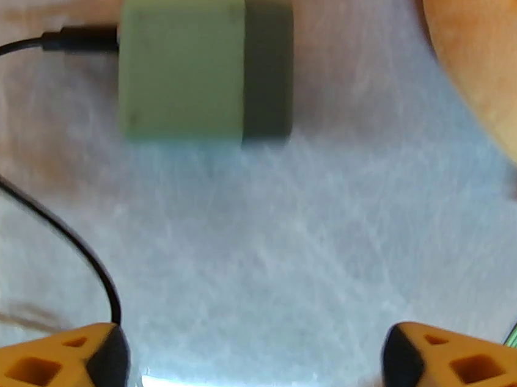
Depth to the teal charger plug at <205, 60>, please. I need it in millimeters. Answer: 103 mm
To point my fingers straight at the teal charger plug at <205, 60>, up or down in my image? Answer: up
sideways move needed to align with the teal charger plug at <205, 60> in millimeters? Answer: left 3 mm
